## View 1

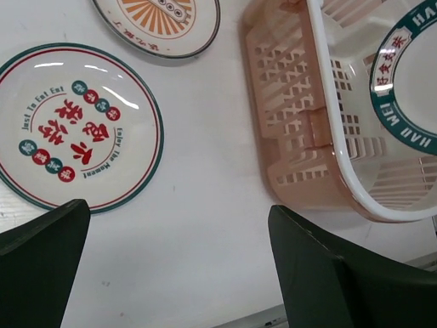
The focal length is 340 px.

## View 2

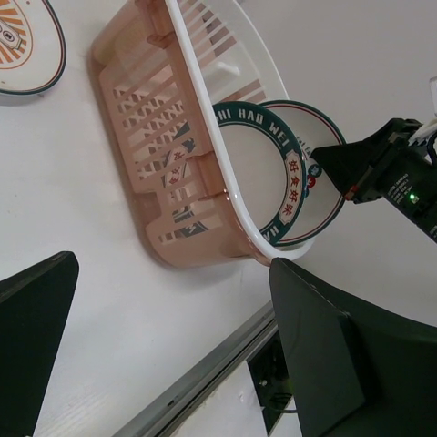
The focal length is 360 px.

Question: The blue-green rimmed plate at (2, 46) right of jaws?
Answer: No

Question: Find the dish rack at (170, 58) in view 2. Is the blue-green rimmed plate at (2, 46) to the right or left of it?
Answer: Left

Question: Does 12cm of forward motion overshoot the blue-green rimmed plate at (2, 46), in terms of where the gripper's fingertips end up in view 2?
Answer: No

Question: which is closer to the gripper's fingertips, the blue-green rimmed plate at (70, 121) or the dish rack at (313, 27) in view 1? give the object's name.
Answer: The blue-green rimmed plate

